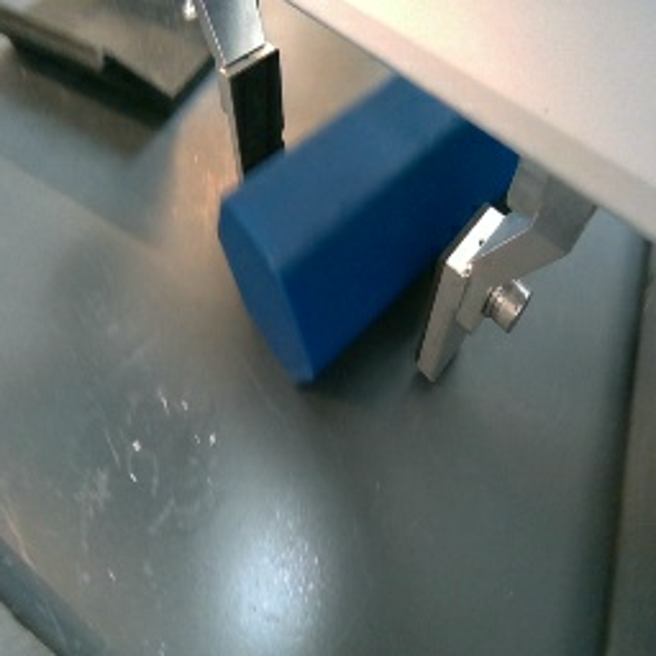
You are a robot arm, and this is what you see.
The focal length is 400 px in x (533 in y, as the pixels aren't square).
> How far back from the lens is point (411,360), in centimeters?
13.5 cm.
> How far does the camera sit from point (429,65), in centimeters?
7.2 cm.
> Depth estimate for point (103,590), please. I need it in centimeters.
10.9 cm.
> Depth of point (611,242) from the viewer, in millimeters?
153 mm.
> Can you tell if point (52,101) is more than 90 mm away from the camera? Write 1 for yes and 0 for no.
1
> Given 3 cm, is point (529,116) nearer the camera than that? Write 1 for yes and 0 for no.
0
